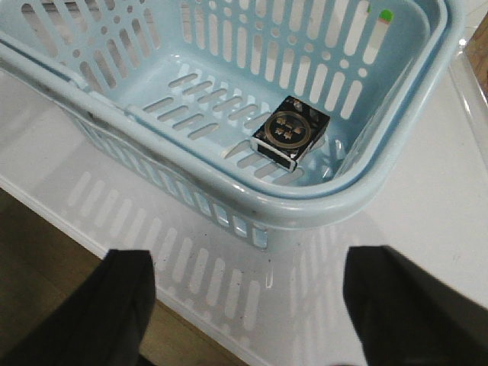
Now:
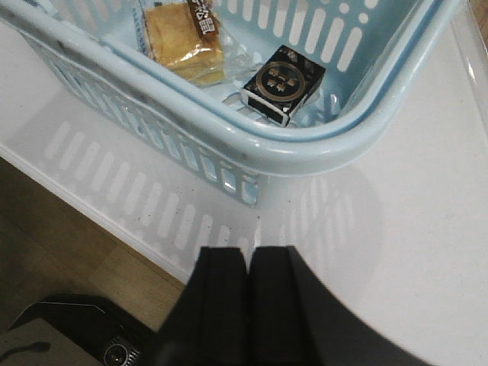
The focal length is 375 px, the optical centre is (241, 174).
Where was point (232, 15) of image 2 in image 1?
[241, 69]
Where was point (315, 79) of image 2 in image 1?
[320, 127]
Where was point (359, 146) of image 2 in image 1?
[359, 201]
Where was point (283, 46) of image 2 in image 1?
[289, 96]
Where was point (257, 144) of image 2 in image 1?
[265, 202]
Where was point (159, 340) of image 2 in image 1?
on the gripper
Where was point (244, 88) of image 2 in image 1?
[253, 136]
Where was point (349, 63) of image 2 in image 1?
[351, 112]
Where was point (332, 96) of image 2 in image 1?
[337, 142]
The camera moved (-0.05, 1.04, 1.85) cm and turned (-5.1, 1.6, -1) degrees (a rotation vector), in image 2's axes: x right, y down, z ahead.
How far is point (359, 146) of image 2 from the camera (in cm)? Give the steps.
In image 1: (359, 201)
Lens distortion: small
With the camera's turn undone = (359, 201) rotated by (5.1, -1.6, 1) degrees = (347, 169)
Shift in y = 169 - 146 = 23 px
Pixels from centre = 169 - 174 = -5 px
Depth = (focal length * move down - pixels from centre * move ahead) / shift = (375 * 1.04 - (-5) * 1.85) / 23 = (390 - (-9.25)) / 23 = 399.25 / 23 = 17.4 cm
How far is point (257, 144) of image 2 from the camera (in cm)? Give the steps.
In image 1: (265, 202)
Lens distortion: small
With the camera's turn undone = (265, 202) rotated by (5.1, -1.6, 1) degrees = (254, 169)
Shift in y = 169 - 144 = 25 px
Pixels from centre = 169 - 174 = -5 px
Depth = (focal length * move down - pixels from centre * move ahead) / shift = (375 * 1.04 - (-5) * 1.85) / 25 = (390 - (-9.25)) / 25 = 399.25 / 25 = 16.0 cm
